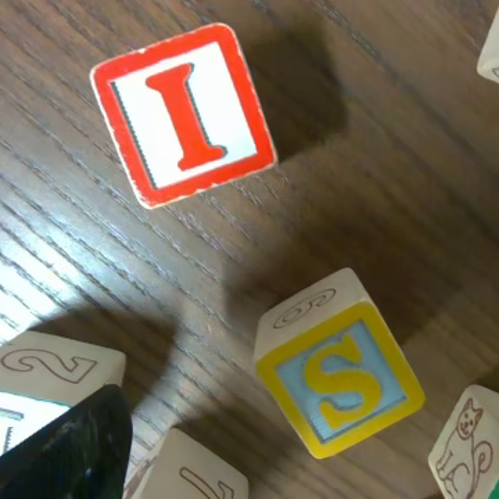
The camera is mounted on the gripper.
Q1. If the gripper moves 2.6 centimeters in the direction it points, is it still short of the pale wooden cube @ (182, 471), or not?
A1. no

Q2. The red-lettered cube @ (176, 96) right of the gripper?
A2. no

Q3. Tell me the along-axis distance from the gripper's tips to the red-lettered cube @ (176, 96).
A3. 2.0 centimeters

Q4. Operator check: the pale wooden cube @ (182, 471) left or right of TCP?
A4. left

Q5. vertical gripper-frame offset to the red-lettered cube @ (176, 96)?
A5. 6.2 centimeters up

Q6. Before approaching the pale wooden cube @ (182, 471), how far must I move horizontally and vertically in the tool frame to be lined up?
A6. 3.3 centimeters left, 3.3 centimeters down

